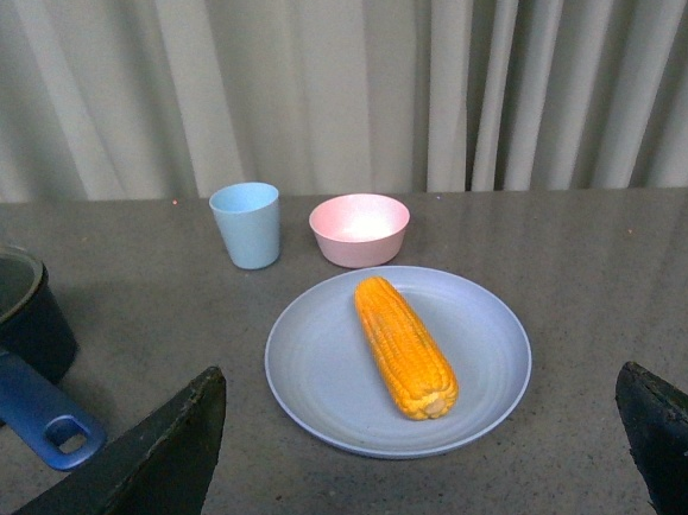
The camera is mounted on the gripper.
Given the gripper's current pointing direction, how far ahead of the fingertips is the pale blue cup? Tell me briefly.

Around 39.2 cm to go.

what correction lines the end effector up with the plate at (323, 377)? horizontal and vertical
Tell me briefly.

Adjust 5.7 cm to the left and 20.9 cm down.

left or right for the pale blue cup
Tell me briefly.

For the pale blue cup, it's left.

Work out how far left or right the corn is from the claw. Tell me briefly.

Probably 1.9 cm to the right.

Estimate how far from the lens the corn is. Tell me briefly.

Around 34.8 cm.

